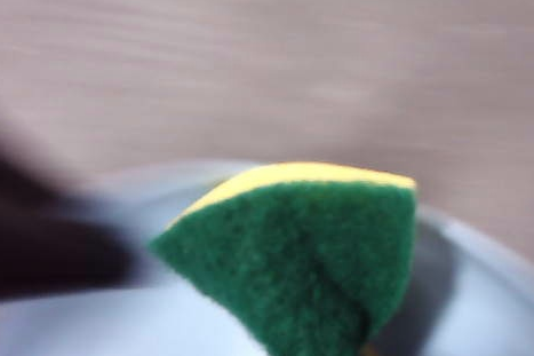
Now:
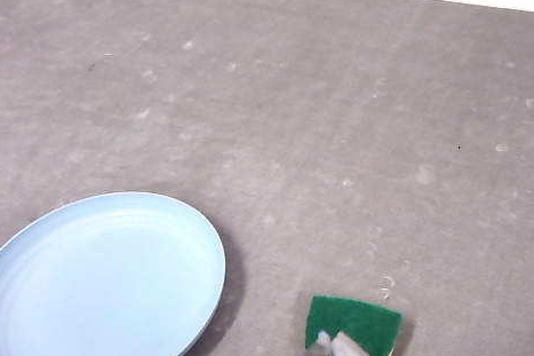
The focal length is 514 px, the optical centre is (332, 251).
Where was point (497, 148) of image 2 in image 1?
out of view
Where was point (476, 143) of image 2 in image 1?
out of view
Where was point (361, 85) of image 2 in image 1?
out of view
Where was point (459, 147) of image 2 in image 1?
out of view
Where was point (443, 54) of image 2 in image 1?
out of view
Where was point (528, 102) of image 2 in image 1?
out of view
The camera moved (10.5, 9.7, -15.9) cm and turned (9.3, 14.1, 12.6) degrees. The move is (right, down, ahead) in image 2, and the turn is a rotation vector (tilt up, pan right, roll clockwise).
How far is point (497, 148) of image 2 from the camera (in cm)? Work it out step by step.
Match in image 1: out of view, so can't triangulate
Depth: about 52.0 cm
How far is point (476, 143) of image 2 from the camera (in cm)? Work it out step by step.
Match in image 1: out of view, so can't triangulate
Depth: about 52.5 cm
